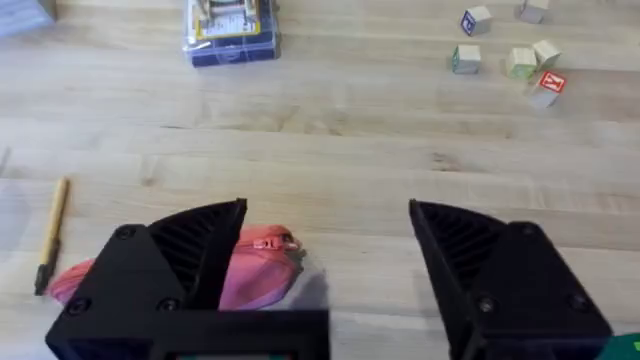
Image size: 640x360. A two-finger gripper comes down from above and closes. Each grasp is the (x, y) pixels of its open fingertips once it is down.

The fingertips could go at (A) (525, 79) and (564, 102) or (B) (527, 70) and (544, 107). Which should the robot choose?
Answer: A

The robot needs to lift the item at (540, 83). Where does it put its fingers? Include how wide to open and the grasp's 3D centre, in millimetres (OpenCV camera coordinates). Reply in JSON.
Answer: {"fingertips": [[526, 83], [561, 103]], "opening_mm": 53, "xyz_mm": [308, -115, 515]}

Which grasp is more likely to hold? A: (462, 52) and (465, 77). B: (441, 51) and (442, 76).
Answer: A

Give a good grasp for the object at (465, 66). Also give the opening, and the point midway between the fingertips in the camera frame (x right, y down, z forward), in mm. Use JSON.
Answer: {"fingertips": [[438, 55], [487, 78]], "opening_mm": 78, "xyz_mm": [202, -158, 536]}

